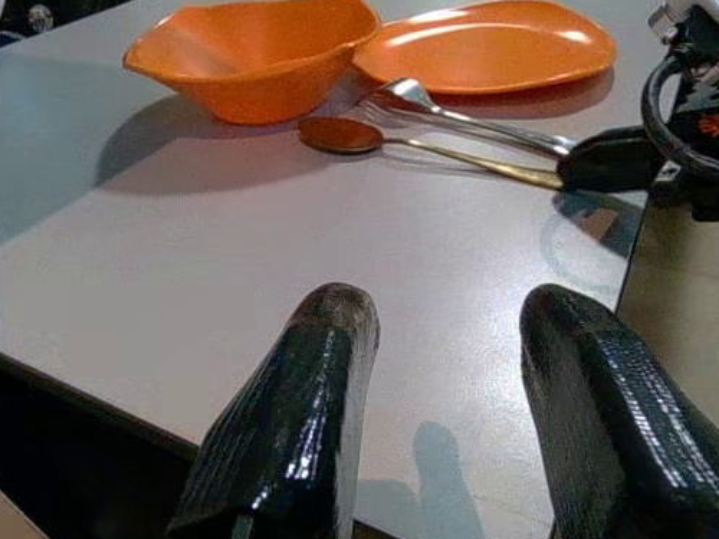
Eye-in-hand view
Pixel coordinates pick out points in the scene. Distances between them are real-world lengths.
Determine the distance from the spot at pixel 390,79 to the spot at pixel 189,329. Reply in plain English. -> The estimated distance from the spot at pixel 189,329 to the spot at pixel 390,79 is 0.263 metres.
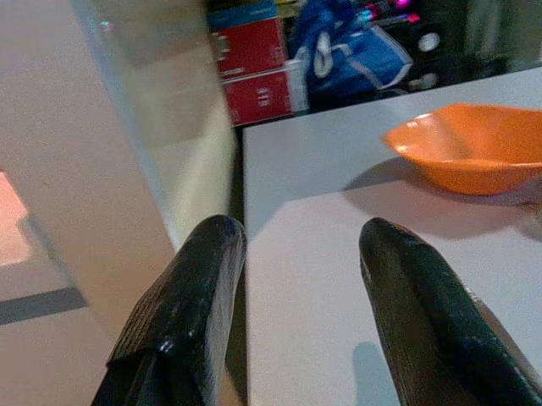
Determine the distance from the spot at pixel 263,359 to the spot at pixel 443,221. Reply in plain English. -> The estimated distance from the spot at pixel 443,221 to the spot at pixel 263,359 is 0.222 metres.
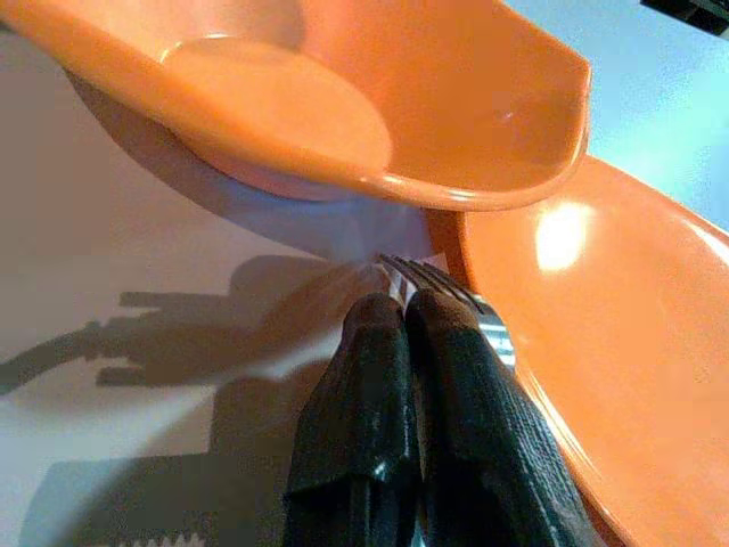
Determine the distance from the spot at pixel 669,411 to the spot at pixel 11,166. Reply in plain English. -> The estimated distance from the spot at pixel 11,166 to the spot at pixel 669,411 is 0.216 metres.
